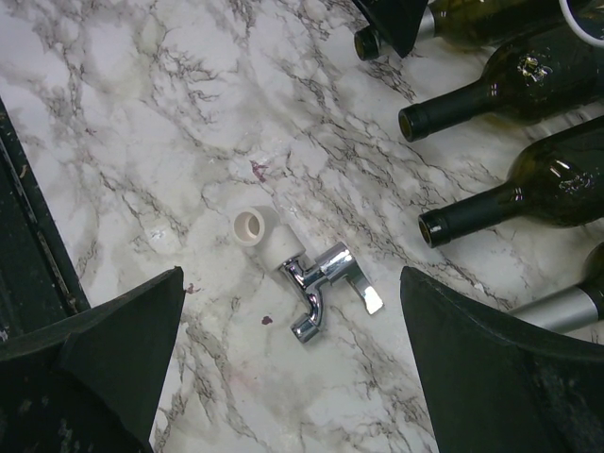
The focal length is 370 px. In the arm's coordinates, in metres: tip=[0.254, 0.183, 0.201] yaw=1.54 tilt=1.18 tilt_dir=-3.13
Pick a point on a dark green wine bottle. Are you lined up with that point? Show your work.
Dark green wine bottle: pixel (545, 73)
Going straight down, the gripper lands at: (319, 314)
Offset right in the picture ~ 0.188 m
Offset up in the picture ~ 0.177 m
Picture right, in the arm's axes = (cos(yaw), sin(yaw)) = (cos(1.54), sin(1.54)) = (0.031, 1.000)
Picture up, in the arm's axes = (-sin(yaw), cos(yaw)) = (-1.000, 0.031)
Move = offset right * picture right + offset up * picture up = 0.188 * (0.031, 1.000) + 0.177 * (-1.000, 0.031) = (-0.171, 0.193) m
Goal = tip + move = (0.254, 0.183) + (-0.171, 0.193) = (0.083, 0.376) m
Distance to move = sqrt((-0.171)**2 + 0.193**2) = 0.258 m
Lined up (within 0.02 m)? 0.258 >= 0.02, so no
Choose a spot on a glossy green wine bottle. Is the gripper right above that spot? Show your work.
Glossy green wine bottle: pixel (554, 184)
Going straight down, the gripper lands at: (319, 314)
Offset right in the picture ~ 0.178 m
Offset up in the picture ~ 0.085 m
Picture right, in the arm's axes = (cos(yaw), sin(yaw)) = (cos(1.54), sin(1.54)) = (0.031, 1.000)
Picture up, in the arm's axes = (-sin(yaw), cos(yaw)) = (-1.000, 0.031)
Move = offset right * picture right + offset up * picture up = 0.178 * (0.031, 1.000) + 0.085 * (-1.000, 0.031) = (-0.079, 0.181) m
Goal = tip + move = (0.254, 0.183) + (-0.079, 0.181) = (0.175, 0.364) m
Distance to move = sqrt((-0.079)**2 + 0.181**2) = 0.197 m
Lined up (within 0.02 m)? 0.197 >= 0.02, so no
